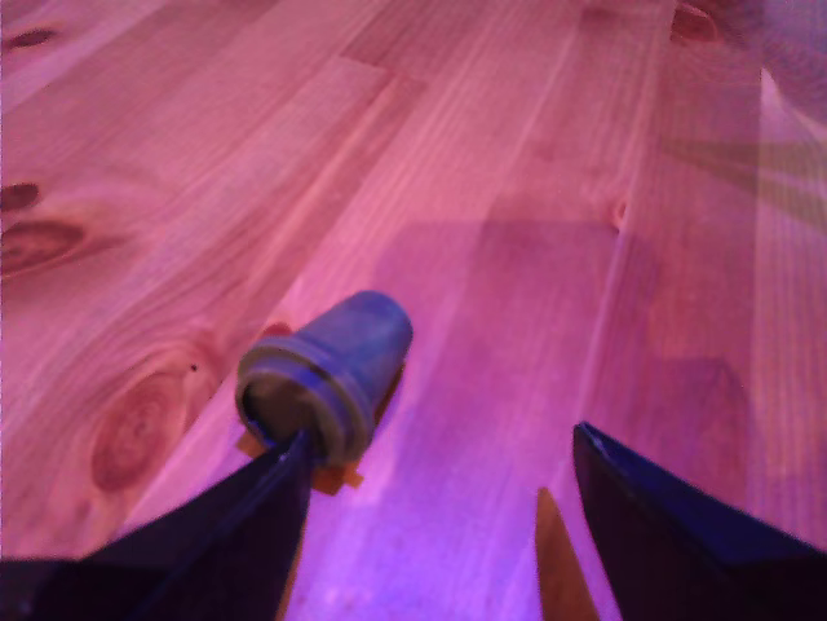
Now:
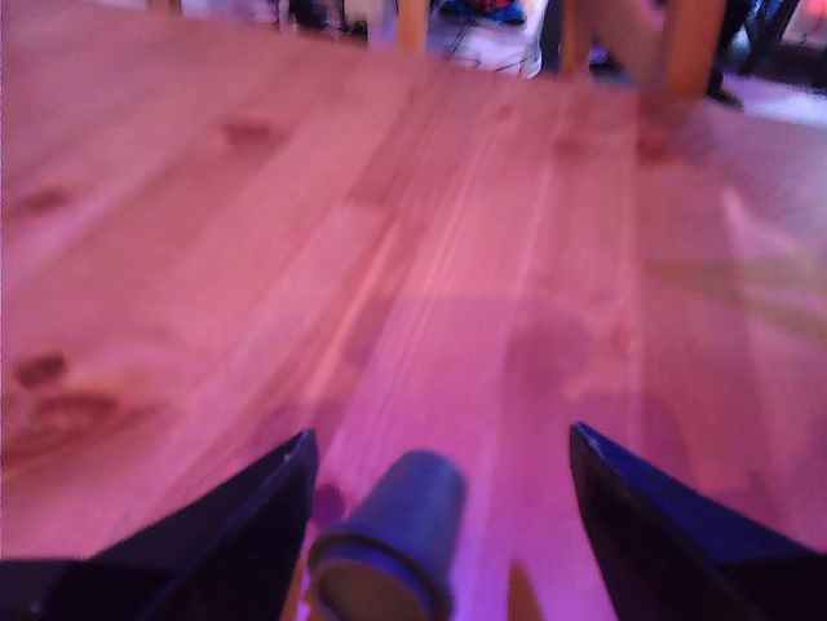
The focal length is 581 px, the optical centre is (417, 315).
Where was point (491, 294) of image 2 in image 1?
[482, 159]
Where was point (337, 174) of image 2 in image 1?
[339, 28]
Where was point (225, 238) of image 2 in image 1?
[212, 85]
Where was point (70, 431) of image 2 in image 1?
[36, 253]
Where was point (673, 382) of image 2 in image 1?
[659, 258]
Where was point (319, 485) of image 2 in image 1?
[272, 324]
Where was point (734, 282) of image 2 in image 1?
[751, 166]
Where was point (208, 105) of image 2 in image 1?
out of view
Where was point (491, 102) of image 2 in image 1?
out of view
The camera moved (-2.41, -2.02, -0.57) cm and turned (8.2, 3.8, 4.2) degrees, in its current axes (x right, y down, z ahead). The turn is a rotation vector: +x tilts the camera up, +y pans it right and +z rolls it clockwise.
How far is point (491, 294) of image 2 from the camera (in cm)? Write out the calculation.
Match in image 1: (482, 159)
Lens distortion: small
Corrected for the turn = (482, 159) rotated by (-8.2, -3.8, -4.2) degrees = (434, 243)
Disparity in x = 434 - 491 = -57 px
Pixels from centre = 434 - 417 = 17 px
Depth = (focal length · move right - pixels from centre · move ahead) / disparity = (581 · (-2.41) - 17 · (-0.57)) / (-57) = (-1400.21 - (-9.69)) / (-57) = -1390.52 / (-57) = 24.4 cm
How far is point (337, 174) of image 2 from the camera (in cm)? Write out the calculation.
Match in image 1: (339, 28)
Lens distortion: small
Corrected for the turn = (339, 28) rotated by (-8.2, -3.8, -4.2) degrees = (288, 130)
Disparity in x = 288 - 337 = -49 px
Pixels from centre = 288 - 417 = -129 px
Depth = (focal length · move right - pixels from centre · move ahead) / disparity = (581 · (-2.41) - (-129) · (-0.57)) / (-49) = (-1400.21 - 73.53) / (-49) = -1473.74 / (-49) = 30.1 cm
